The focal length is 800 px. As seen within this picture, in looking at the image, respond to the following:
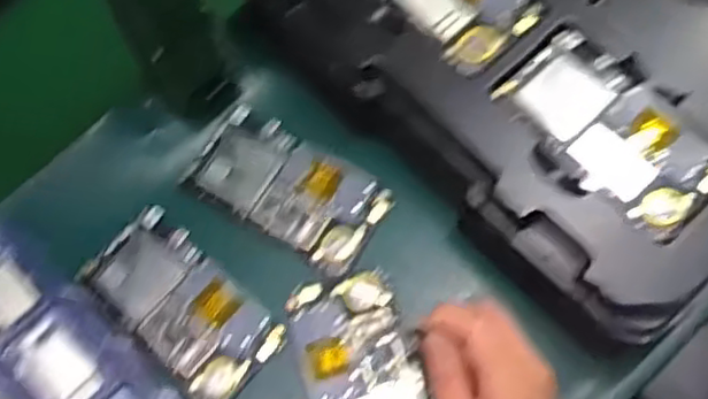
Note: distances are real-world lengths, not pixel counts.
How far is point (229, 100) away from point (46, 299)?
0.567 feet

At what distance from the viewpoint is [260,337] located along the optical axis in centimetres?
48.9

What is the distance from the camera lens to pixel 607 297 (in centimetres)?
42.7

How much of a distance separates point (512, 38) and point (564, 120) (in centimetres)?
6.0

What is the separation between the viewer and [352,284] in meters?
0.502

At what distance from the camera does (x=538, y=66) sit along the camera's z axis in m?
0.472

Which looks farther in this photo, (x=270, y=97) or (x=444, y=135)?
(x=270, y=97)

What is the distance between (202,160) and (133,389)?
15.3cm

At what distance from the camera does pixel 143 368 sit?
0.467 metres

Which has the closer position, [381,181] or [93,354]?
[93,354]

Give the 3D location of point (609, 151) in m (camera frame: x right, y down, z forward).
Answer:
(0.145, -0.027, 0.455)

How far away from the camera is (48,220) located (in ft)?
1.606

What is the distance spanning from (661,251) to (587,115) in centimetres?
8.7

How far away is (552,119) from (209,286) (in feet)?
0.755

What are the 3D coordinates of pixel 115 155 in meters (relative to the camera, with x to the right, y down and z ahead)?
(-0.154, -0.028, 0.514)

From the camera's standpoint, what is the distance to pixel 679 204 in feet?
1.460

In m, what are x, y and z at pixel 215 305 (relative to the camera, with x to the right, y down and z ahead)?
(-0.085, 0.065, 0.492)

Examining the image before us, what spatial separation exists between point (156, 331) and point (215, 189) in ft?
0.319

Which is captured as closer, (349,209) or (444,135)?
(444,135)

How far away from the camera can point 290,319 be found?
493 millimetres

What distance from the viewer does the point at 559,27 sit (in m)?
0.478
